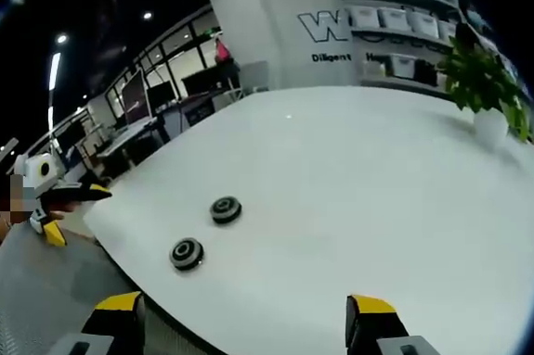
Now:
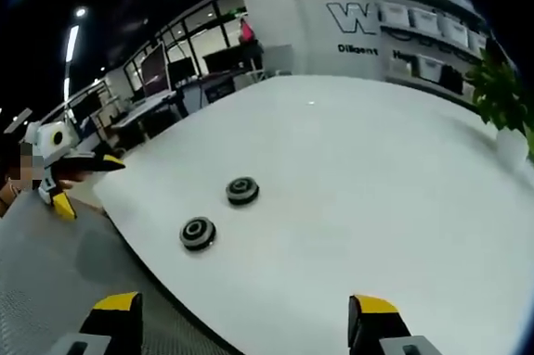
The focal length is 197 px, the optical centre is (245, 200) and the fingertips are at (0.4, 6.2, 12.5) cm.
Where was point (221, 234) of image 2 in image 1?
[208, 253]
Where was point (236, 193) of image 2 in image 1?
[220, 212]
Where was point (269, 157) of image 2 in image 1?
[250, 174]
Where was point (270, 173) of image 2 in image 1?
[251, 190]
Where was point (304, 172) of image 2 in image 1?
[284, 186]
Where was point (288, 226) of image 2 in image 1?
[271, 239]
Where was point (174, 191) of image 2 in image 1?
[160, 216]
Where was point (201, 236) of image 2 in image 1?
[190, 256]
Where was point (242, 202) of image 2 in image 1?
[226, 220]
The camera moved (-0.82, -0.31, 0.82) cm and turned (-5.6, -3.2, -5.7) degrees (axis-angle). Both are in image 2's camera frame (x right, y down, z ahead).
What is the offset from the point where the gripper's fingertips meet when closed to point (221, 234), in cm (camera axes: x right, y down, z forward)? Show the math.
Same point in image 1: (208, 253)
Lens distortion: small
Corrected for the turn = (208, 253) rotated by (5.6, 3.2, 5.7) degrees = (216, 229)
Shift in x = 216 − 221 = -5 px, too small to triangulate
Depth by eye ≈ 23.2 cm
Right of the camera ≈ -3.0 cm
Down from the camera ≈ 4.2 cm
Offset = (right, down, depth) − fingertips = (-3.0, 4.2, 23.2) − (0.4, 6.2, 12.5) = (-3.4, -2.0, 10.7) cm
Between the fingers? no
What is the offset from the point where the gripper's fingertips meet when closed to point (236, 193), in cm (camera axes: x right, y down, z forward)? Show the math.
Same point in image 1: (220, 212)
Lens distortion: small
Corrected for the turn = (220, 212) rotated by (5.6, 3.2, 5.7) degrees = (231, 191)
Shift in x = 231 − 236 = -5 px, too small to triangulate
Depth by eye ≈ 25.5 cm
Right of the camera = (x − centre x) × depth ÷ focal length = (236 − 245) × 25.5 ÷ 197 = -1.2 cm
Down from the camera = (y − centre y) × depth ÷ focal length = (193 − 200) × 25.5 ÷ 197 = -0.9 cm
Offset = (right, down, depth) − fingertips = (-1.2, -0.9, 25.5) − (0.4, 6.2, 12.5) = (-1.6, -7.1, 13.0) cm
Between the fingers? no
